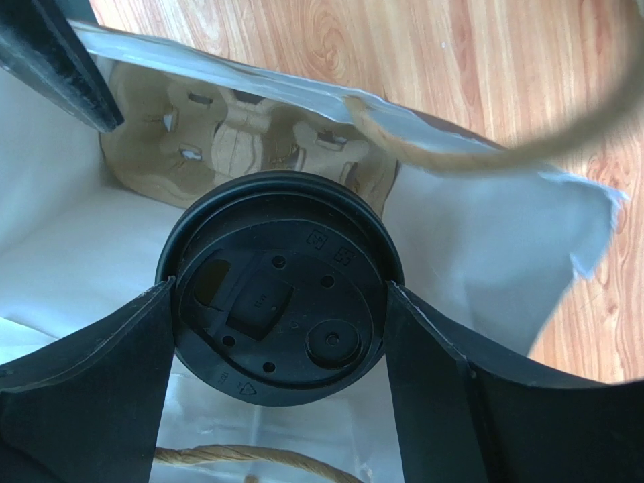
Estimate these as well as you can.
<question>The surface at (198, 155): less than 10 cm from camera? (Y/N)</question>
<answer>N</answer>
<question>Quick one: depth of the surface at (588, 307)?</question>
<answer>44.5 cm</answer>
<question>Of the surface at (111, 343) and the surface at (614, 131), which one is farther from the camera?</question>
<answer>the surface at (614, 131)</answer>
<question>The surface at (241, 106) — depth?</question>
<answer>34.3 cm</answer>
